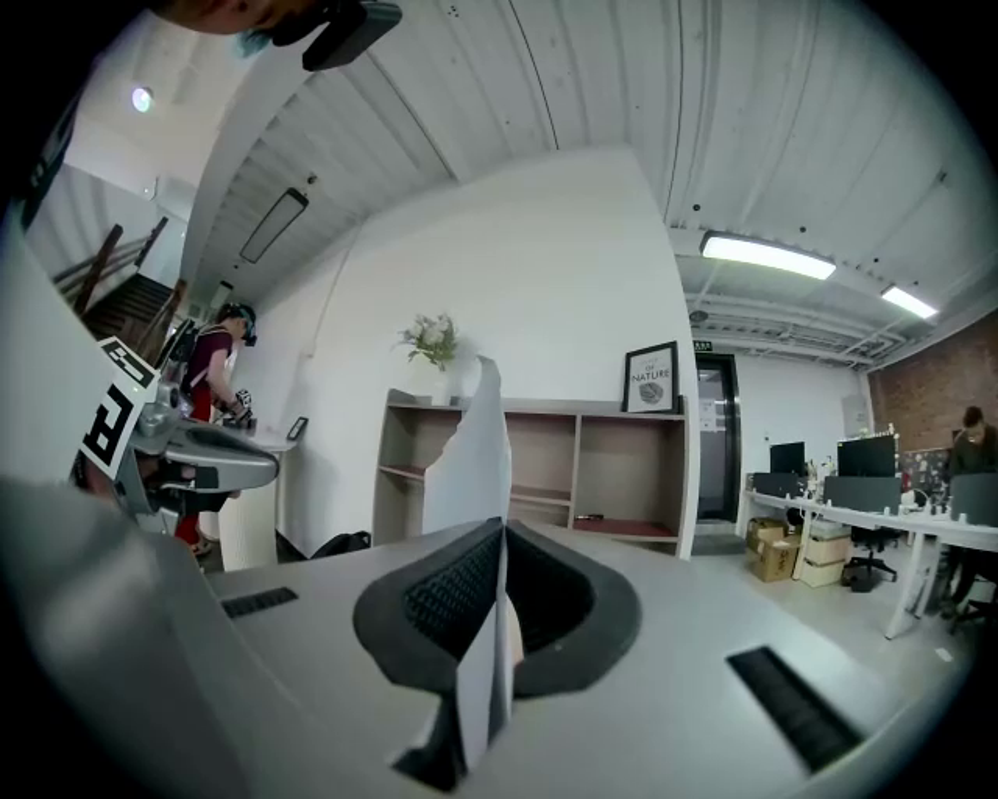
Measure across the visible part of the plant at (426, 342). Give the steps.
True span ≈ 18.8 cm
Edge pixels: (401, 342), (456, 342)
Apparent span = 456 - 401 = 55 px
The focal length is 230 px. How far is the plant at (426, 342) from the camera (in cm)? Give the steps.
Depth = focal length · true span / apparent span = 230 · 18.8 / 55 = 78.6 cm
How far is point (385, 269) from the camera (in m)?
1.239
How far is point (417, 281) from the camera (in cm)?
110.1
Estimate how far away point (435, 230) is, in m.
1.172
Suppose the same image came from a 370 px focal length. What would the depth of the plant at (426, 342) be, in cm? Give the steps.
Depth = focal length · true span / apparent span = 370 · 18.8 / 55 = 126.5 cm
